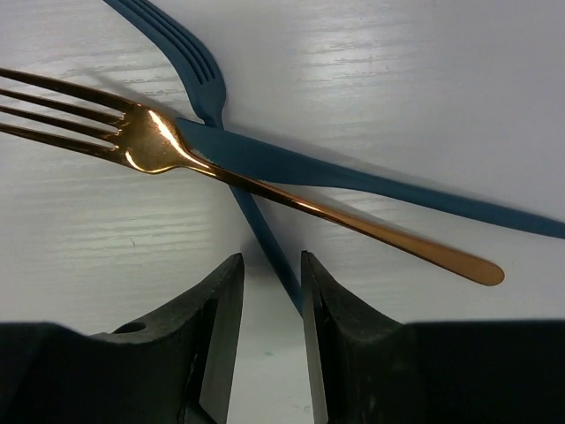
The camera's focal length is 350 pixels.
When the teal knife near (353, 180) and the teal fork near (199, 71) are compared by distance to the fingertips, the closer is the teal knife.
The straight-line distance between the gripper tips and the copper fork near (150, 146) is 6.6 centimetres.
